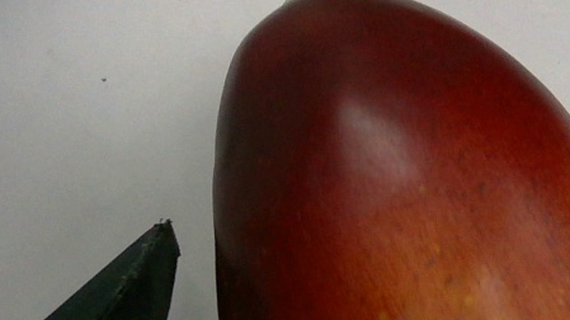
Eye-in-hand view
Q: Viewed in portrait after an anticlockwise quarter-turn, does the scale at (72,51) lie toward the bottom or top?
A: Bottom.
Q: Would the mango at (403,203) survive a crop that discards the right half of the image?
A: No.
